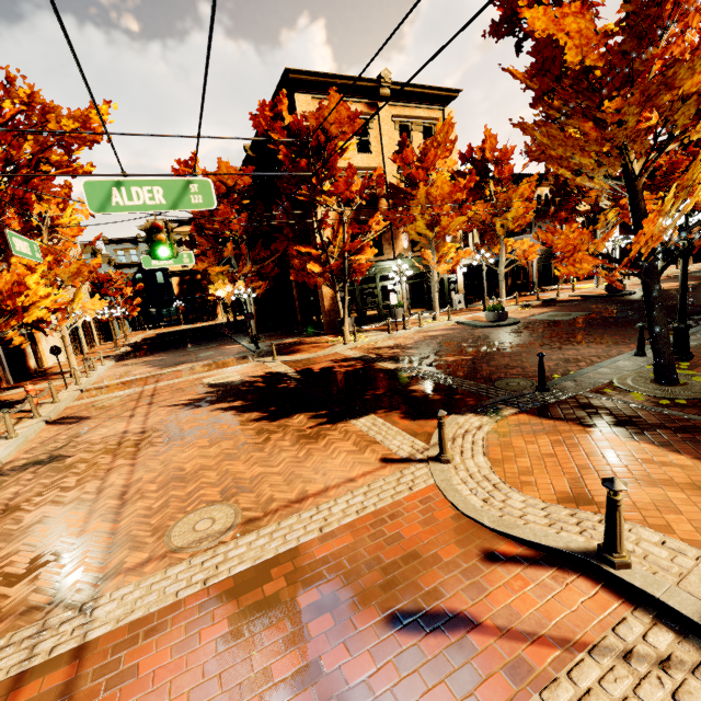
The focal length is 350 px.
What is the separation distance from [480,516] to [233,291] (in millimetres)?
19508

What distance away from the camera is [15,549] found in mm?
5133

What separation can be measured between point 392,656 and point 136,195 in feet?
21.0

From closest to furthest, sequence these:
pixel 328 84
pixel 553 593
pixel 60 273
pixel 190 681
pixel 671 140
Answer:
pixel 190 681 < pixel 553 593 < pixel 671 140 < pixel 60 273 < pixel 328 84

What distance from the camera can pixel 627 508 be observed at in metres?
4.08

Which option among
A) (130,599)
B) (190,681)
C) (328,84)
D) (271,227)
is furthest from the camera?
(271,227)

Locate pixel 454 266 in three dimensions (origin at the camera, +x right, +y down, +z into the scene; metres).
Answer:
(5.47, -4.43, 18.52)

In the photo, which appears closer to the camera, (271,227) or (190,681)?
(190,681)

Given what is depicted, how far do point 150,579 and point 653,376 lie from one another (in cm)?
998

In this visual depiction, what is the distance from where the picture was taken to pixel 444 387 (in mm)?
9398

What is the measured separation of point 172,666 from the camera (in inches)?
123

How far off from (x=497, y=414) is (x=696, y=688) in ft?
16.0

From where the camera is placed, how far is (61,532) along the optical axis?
211 inches

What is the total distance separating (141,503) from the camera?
5.87 meters

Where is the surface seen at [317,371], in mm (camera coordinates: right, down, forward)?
(-1243, 795, 13039)

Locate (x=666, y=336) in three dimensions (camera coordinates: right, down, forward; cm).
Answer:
(641, -28, 711)

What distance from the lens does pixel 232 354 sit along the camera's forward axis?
19.9 m

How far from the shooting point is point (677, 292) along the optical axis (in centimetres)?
1908

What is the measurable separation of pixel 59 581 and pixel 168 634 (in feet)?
6.79

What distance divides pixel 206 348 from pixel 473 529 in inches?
890

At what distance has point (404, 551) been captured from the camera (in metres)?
4.05

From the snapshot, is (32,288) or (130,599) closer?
(130,599)

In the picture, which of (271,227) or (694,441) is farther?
(271,227)
